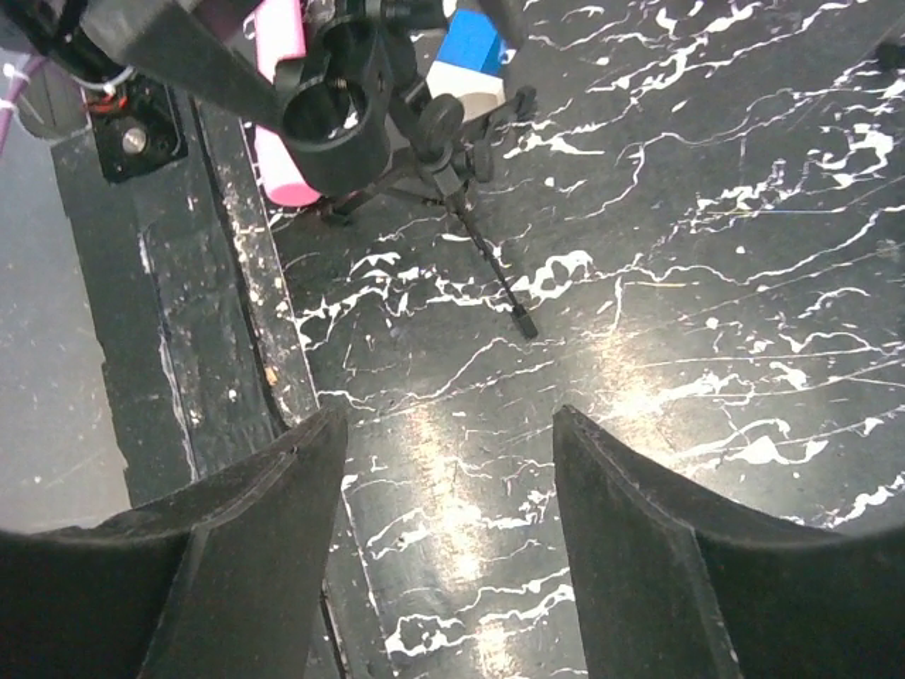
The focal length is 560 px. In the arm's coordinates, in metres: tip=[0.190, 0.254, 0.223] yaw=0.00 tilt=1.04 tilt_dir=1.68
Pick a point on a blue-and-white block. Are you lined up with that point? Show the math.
Blue-and-white block: at (467, 67)
Where the gripper would land, going straight down: (509, 430)
Error right in the image ≈ -0.020 m
Error up in the image ≈ 0.227 m
Image right, in the arm's axes = (cos(yaw), sin(yaw)) = (cos(0.00), sin(0.00)) = (1.000, 0.000)
Image up, in the arm's axes = (-sin(yaw), cos(yaw)) = (0.000, 1.000)
Move = error right × image right + error up × image up = -0.020 × (1.000, 0.000) + 0.227 × (0.000, 1.000) = (-0.020, 0.227) m
Target = tip + move = (0.190, 0.254) + (-0.020, 0.227) = (0.170, 0.481) m
Length of the move = √((-0.020)² + 0.227²) = 0.228 m
Lined up (within 0.02 m)? 0.228 ≥ 0.02, so no
